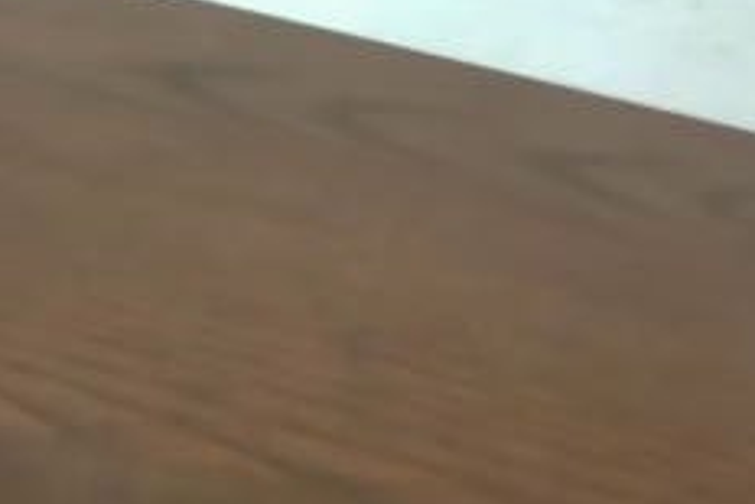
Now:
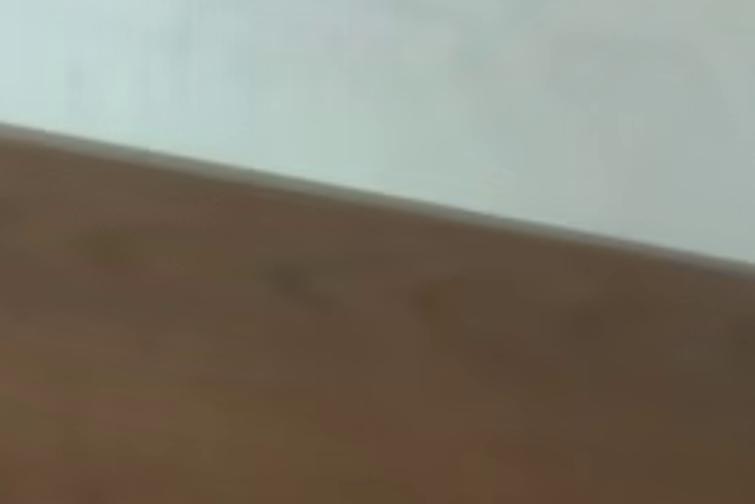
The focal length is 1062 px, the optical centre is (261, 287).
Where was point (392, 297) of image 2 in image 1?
[682, 201]
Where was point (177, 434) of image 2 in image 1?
[448, 301]
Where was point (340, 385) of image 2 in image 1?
[635, 276]
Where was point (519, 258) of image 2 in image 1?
out of view
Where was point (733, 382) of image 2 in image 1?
out of view
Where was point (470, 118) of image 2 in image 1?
out of view
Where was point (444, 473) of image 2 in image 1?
out of view
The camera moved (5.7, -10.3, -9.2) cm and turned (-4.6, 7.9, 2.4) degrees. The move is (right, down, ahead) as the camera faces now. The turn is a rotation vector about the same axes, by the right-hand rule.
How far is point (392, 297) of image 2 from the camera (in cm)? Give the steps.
Match in image 1: (682, 201)
Lens distortion: small
Corrected for the turn = (682, 201) rotated by (4.6, -7.9, -2.4) degrees = (518, 106)
Shift in y = 106 - 297 = -191 px
Pixels from centre = 106 - 287 = -181 px
Depth = (focal length * move down - pixels from centre * move ahead) / shift = (1062 * (-10.3) - (-181) * (-9.2)) / (-191) = (-10938.6 - 1665.2) / (-191) = -12603.8 / (-191) = 66.0 cm
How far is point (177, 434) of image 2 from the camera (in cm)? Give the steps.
Match in image 1: (448, 301)
Lens distortion: small
Corrected for the turn = (448, 301) rotated by (4.6, -7.9, -2.4) degrees = (299, 211)
Shift in y = 211 - 434 = -223 px
Pixels from centre = 211 - 287 = -76 px
Depth = (focal length * move down - pixels from centre * move ahead) / shift = (1062 * (-10.3) - (-76) * (-9.2)) / (-223) = (-10938.6 - 699.2) / (-223) = -11637.8 / (-223) = 52.2 cm
